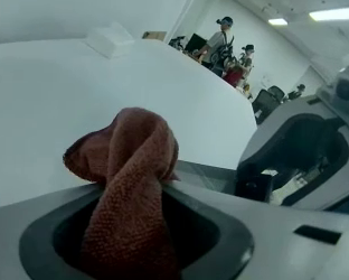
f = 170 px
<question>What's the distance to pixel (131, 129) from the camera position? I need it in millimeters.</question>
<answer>102</answer>
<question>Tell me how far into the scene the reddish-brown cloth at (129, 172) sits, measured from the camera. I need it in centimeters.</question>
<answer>9</answer>
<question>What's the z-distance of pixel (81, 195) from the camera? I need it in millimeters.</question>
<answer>83</answer>
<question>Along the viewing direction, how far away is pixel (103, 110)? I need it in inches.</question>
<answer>10</answer>
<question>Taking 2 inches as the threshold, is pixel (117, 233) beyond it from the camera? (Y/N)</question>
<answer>Y</answer>
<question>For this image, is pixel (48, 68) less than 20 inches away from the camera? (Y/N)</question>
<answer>Y</answer>
